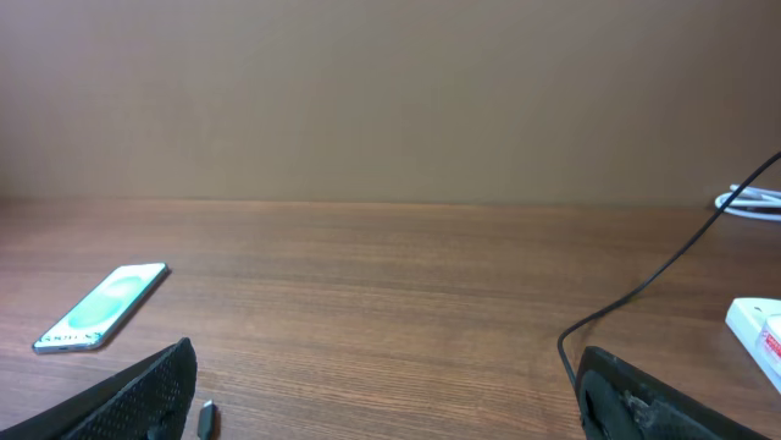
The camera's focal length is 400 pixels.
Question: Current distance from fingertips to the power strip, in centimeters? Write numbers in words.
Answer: Thirty-six centimetres.

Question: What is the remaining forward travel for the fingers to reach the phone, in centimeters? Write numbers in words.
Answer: Twenty-four centimetres.

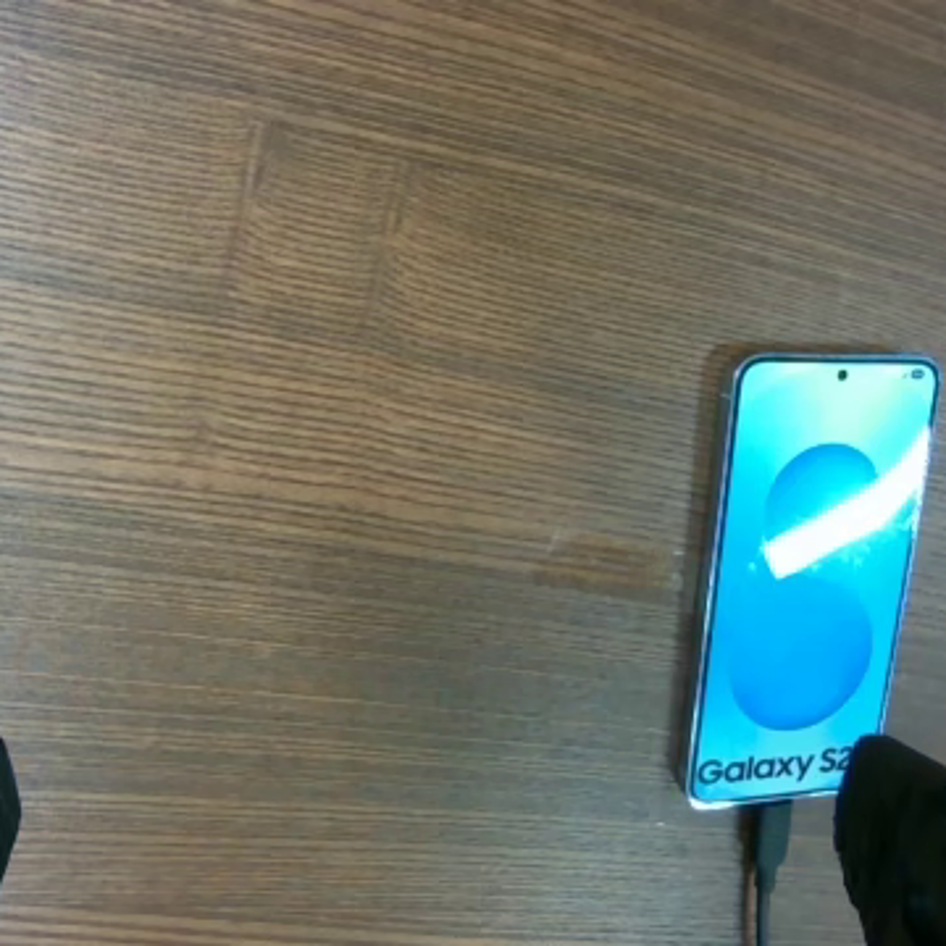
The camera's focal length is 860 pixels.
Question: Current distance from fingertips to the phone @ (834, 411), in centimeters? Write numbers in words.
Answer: Twenty centimetres.

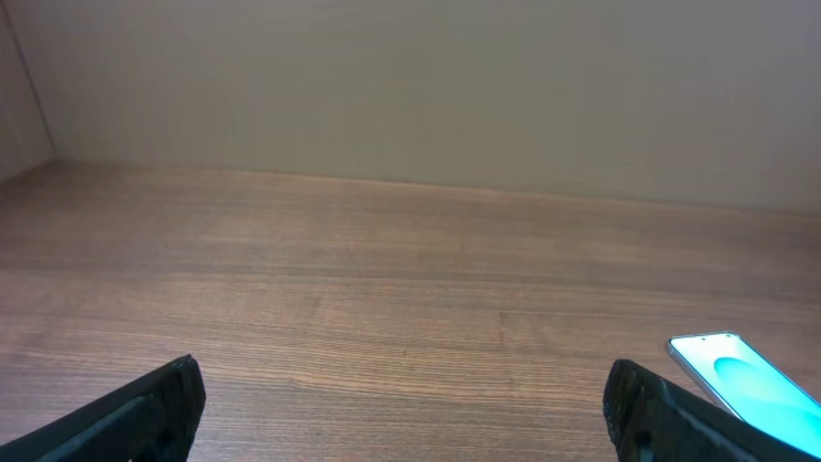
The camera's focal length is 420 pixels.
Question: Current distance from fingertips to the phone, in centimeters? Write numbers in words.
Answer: Thirty-five centimetres.

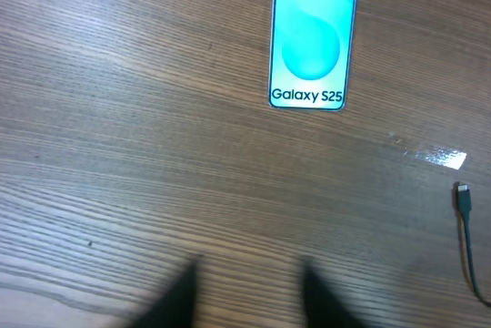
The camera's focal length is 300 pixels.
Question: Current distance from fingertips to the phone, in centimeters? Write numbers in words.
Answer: Twenty-two centimetres.

